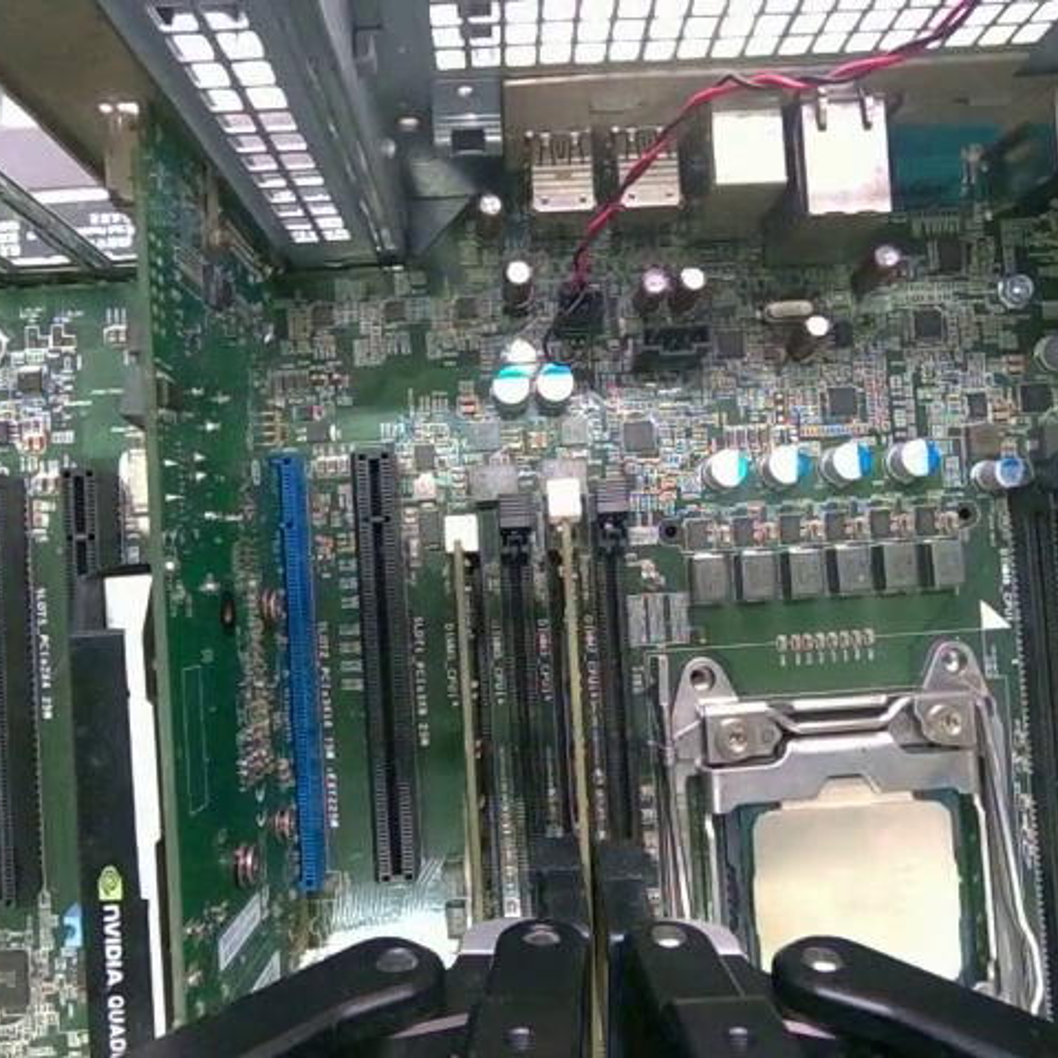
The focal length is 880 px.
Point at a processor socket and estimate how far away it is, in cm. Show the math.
Pixel: (856, 860)
Endpoints: (665, 843), (1013, 824)
Size in pixels = sqrt((1013 - 665)^2 + (843 - 824)^2) = 349 px
Real size ≈ 7.6 cm
Distance = focal length * real size / size in pixels = 880 * 7.6 / 349 = 19.2 cm
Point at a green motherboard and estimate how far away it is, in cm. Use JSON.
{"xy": [821, 353], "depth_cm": 19.5}
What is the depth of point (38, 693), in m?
0.187
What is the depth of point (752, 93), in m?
0.166
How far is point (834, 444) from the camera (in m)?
0.194
